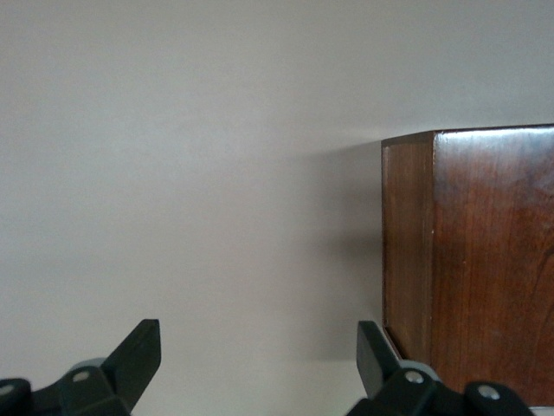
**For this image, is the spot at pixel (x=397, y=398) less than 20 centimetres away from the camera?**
yes

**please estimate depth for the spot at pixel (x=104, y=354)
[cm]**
65 centimetres

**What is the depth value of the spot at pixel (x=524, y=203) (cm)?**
37 centimetres

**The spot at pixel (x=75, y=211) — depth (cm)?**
61 centimetres

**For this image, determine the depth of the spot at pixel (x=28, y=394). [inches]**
4 inches

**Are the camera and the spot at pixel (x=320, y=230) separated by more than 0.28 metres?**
yes

